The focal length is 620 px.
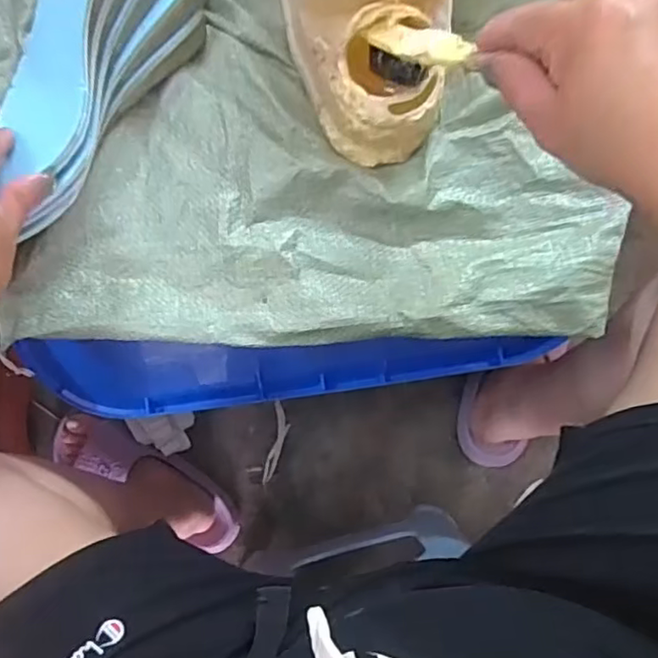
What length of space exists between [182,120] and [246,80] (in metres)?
0.053

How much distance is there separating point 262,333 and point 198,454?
437 mm

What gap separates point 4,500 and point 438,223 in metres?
0.362

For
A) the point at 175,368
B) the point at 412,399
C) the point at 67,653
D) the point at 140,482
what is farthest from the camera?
the point at 412,399

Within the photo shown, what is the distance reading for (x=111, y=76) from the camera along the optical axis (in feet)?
1.443

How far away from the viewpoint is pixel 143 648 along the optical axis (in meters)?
0.364

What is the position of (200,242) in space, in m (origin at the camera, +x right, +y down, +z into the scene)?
(-0.094, -0.056, 0.454)

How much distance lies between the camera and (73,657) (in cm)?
34.0

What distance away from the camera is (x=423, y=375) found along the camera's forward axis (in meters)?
0.624

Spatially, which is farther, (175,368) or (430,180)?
(175,368)

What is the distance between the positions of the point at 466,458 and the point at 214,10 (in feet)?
1.994

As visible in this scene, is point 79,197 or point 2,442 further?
point 2,442

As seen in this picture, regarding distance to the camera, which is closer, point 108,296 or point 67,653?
point 67,653

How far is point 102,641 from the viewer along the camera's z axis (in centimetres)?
35.3

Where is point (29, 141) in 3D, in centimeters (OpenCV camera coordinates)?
(-21.0, -12.4, 44.4)

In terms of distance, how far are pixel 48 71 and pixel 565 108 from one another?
0.326 metres

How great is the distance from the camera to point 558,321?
0.451m

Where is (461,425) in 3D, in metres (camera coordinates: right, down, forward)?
(0.178, 0.141, 0.859)

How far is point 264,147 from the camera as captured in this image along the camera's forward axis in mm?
453

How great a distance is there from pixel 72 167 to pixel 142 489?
369mm

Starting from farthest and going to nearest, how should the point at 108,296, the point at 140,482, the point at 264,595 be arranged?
the point at 140,482 > the point at 108,296 > the point at 264,595

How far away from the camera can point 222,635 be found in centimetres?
38.7

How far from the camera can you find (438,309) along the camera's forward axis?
43.9 centimetres
